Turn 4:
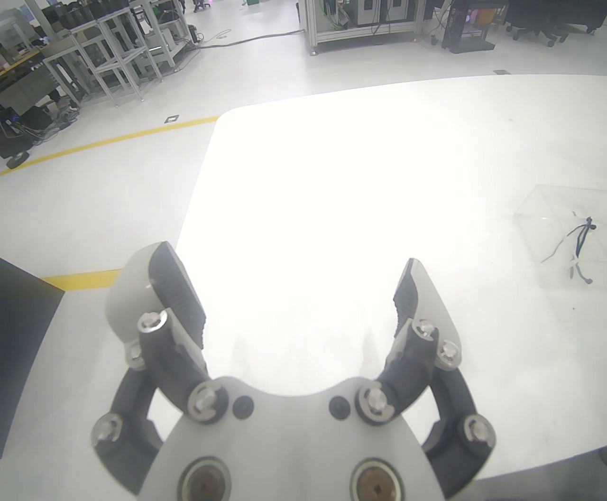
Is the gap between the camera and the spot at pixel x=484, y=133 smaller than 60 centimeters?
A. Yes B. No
A
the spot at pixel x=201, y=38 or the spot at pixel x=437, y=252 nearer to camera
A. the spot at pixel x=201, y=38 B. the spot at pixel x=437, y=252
B
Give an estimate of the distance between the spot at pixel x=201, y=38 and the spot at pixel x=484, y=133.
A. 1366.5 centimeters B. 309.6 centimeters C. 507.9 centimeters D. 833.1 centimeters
C
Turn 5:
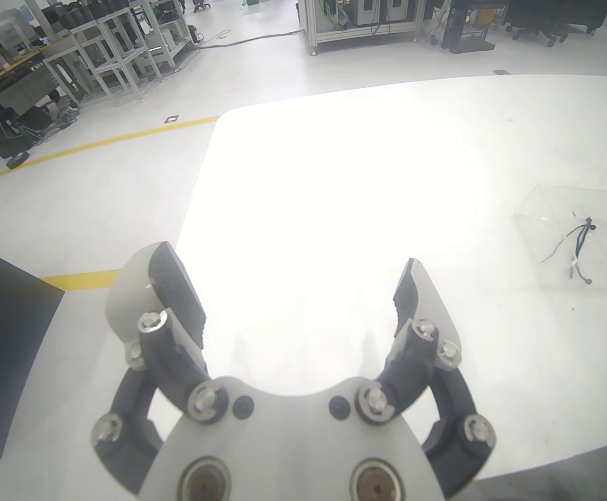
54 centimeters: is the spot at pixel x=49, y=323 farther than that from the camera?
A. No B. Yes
B
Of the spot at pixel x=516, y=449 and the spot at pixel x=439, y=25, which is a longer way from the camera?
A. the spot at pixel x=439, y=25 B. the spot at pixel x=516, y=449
A
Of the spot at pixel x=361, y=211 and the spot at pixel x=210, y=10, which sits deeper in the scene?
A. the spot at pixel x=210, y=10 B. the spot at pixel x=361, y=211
A
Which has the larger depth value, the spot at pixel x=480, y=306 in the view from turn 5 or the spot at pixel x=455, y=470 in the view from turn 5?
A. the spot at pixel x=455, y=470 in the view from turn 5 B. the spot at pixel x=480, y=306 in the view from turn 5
B
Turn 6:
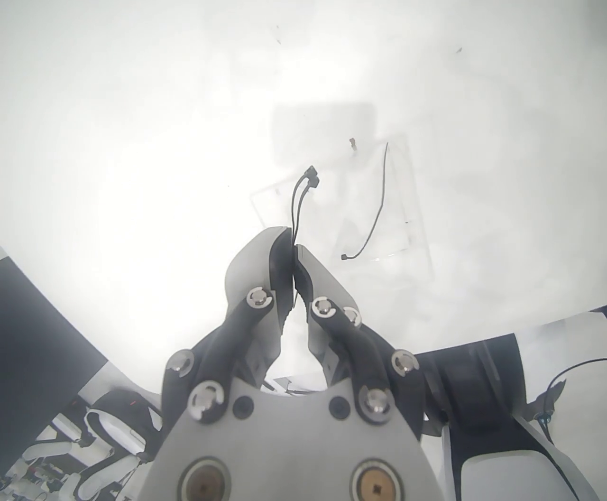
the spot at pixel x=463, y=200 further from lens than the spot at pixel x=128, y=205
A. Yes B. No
B
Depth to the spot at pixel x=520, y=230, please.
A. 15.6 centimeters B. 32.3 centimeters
A
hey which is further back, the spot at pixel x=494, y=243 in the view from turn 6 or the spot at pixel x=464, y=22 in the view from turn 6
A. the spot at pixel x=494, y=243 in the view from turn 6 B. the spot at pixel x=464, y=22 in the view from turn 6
A
